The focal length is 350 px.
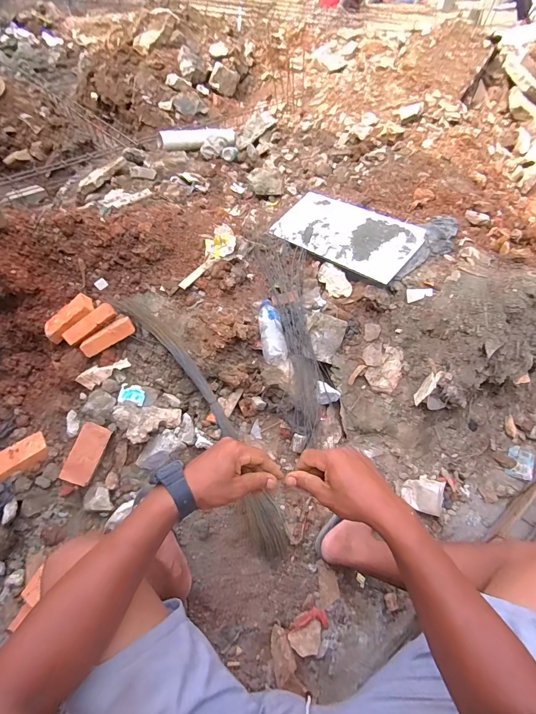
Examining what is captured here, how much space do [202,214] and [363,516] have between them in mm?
1348

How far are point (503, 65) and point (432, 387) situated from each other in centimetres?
221.3

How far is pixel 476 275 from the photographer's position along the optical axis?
3.288 ft

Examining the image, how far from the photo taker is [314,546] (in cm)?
86.5

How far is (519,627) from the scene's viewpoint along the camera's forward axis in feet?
1.541

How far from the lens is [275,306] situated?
1.101 meters

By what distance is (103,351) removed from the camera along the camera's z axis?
1.051m

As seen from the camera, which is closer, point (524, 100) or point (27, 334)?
point (27, 334)

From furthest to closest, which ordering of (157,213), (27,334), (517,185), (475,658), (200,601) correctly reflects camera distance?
1. (517,185)
2. (157,213)
3. (27,334)
4. (200,601)
5. (475,658)

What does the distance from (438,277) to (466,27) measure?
5.907ft

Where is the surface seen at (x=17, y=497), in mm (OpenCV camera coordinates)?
(-698, 394, 966)

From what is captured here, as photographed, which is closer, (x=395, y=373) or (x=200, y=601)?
(x=200, y=601)

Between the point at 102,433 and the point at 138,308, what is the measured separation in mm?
397

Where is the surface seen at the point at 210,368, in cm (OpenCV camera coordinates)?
(-16.5, 3.3, 100.1)

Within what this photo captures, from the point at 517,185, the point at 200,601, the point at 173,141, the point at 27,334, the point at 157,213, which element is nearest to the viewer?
the point at 200,601

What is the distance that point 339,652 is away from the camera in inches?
30.89

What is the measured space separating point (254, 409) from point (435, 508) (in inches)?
21.74

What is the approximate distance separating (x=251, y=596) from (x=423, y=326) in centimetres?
84.3

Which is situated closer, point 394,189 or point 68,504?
point 68,504

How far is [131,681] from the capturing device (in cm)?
39.7

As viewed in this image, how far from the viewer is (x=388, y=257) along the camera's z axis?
3.572 ft

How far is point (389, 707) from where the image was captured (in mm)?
455

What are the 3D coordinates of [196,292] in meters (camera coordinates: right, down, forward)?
(-0.236, -0.213, 1.144)
